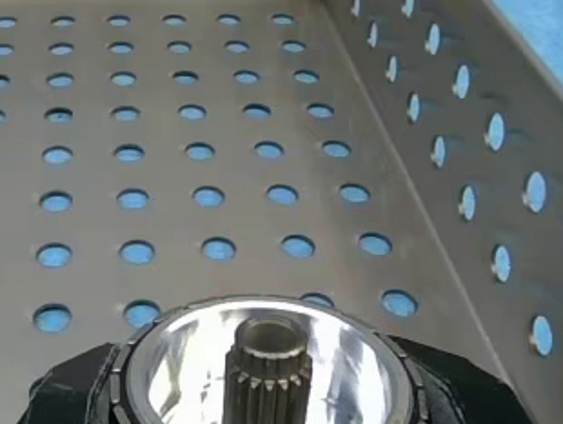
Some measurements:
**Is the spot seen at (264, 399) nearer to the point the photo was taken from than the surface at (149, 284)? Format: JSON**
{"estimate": true}

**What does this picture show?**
It shows a shiny round metal part with a toothed shaft at its centre, in front of a grey perforated metal tray with blue visible through its holes.

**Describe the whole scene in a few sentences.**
A grey sheet-metal surface with rows of round holes fills most of the view, with a raised perforated side wall on the right and blue showing through the holes. At the bottom, a shiny round metal part with a toothed shaft in its middle sits between black pieces on the left and right.

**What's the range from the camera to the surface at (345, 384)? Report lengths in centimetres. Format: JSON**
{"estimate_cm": 8.6}

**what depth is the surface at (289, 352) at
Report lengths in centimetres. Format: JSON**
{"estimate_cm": 7.9}

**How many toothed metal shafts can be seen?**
Just one

